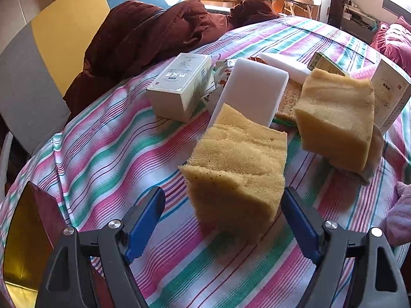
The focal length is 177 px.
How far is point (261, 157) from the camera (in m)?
0.109
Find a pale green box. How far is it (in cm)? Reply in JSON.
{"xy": [181, 85], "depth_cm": 19.5}
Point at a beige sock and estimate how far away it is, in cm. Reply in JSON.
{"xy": [372, 157], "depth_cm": 13.2}
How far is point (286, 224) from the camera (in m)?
0.141
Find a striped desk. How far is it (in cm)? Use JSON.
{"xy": [111, 145], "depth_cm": 21.0}
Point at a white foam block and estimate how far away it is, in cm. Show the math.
Position in the image: (252, 88)
Endpoints: (223, 89), (276, 111)
Size in the image = √((276 − 223)² + (111 − 89)²) = 57 px
Real size ≈ 5.9 cm
Distance = focal length × real size / size in the image = 177 × 5.9 / 57 = 18.3 cm
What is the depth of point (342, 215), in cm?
13.5
